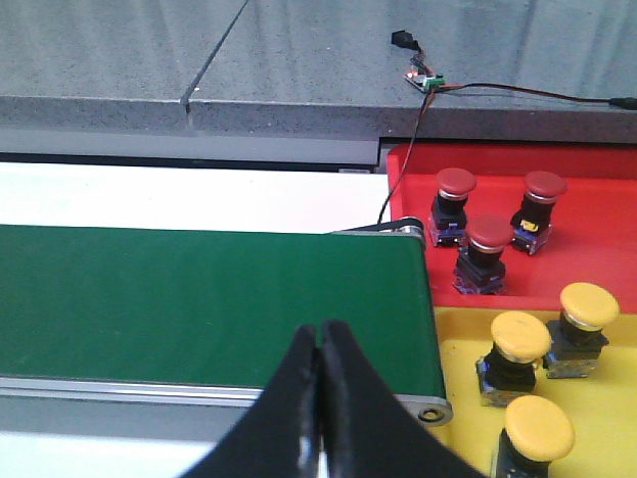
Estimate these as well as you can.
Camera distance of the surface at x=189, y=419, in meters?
The camera is 0.378 m from the surface at x=189, y=419.
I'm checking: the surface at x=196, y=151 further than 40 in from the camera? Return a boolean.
False
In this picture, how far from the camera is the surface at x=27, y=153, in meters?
It's roughly 0.641 m from the lens.
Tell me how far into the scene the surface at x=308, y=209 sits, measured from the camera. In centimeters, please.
Roughly 56.6 cm.
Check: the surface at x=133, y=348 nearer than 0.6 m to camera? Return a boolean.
True
